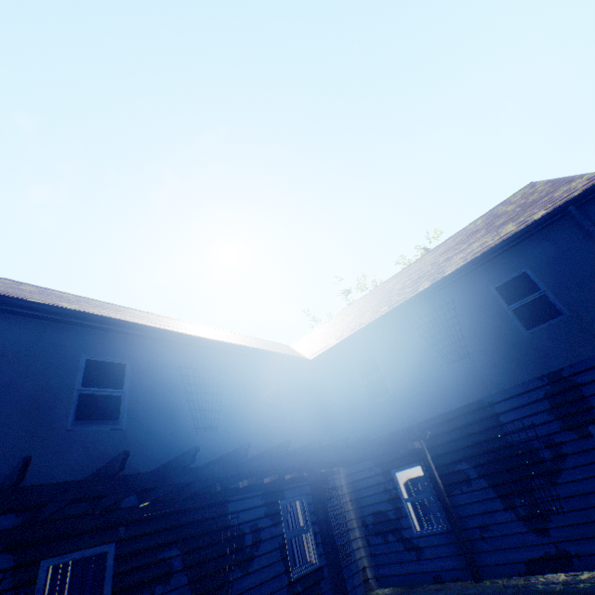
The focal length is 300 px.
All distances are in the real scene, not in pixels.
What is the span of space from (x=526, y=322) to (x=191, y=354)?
16653mm

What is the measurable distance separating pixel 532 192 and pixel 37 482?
16132 millimetres

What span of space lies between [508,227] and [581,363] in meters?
4.40

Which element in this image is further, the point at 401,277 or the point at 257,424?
the point at 401,277

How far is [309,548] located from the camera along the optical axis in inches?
318

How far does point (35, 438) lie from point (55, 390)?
88 cm

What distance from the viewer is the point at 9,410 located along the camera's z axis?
5230 mm

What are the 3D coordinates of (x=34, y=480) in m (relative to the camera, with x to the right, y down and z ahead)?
(-4.40, 3.06, 4.98)

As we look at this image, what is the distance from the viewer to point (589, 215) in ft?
24.3

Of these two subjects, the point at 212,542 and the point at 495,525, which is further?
the point at 495,525

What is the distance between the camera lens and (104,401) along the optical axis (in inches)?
401

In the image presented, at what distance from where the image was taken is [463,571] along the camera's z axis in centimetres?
719

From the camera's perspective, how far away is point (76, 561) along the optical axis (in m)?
5.03

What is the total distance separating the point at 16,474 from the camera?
259 cm

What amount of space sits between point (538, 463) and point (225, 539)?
7.24m

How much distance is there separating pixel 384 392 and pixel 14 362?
1900 cm

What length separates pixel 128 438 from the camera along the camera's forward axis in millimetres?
6277

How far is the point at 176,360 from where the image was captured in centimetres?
807

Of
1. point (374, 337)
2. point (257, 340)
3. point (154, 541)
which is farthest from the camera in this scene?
point (257, 340)

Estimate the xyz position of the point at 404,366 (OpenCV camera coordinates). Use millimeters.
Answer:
(3449, 2224, 9555)

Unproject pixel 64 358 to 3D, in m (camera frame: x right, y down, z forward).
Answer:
(-4.90, 1.28, 6.25)

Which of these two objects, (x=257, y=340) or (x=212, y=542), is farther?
(x=257, y=340)

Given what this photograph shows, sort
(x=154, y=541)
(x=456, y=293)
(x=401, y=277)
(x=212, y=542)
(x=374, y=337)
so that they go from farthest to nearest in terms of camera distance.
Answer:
(x=401, y=277) → (x=374, y=337) → (x=456, y=293) → (x=212, y=542) → (x=154, y=541)
